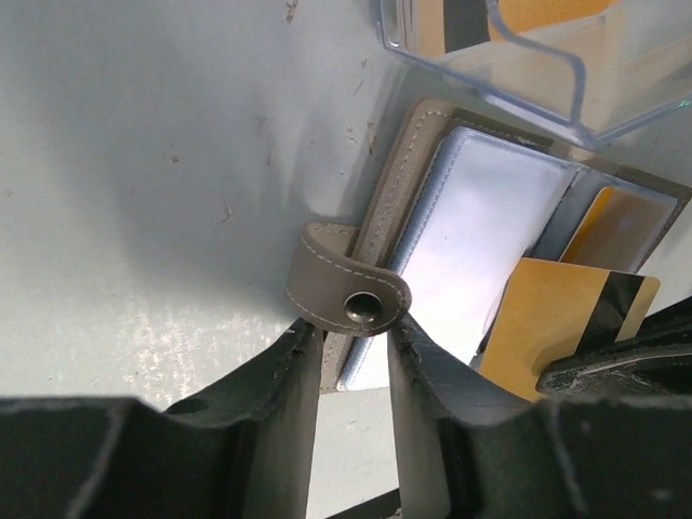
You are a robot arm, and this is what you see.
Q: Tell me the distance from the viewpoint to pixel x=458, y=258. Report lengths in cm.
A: 14.9 centimetres
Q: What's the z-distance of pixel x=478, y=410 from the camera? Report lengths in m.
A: 0.071 metres
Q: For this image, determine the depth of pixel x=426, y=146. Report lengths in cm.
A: 12.9 centimetres
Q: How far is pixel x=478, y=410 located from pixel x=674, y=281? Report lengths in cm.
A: 24.5 centimetres
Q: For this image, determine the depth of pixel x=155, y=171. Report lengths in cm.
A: 10.7 centimetres
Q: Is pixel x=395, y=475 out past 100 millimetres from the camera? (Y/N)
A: Y
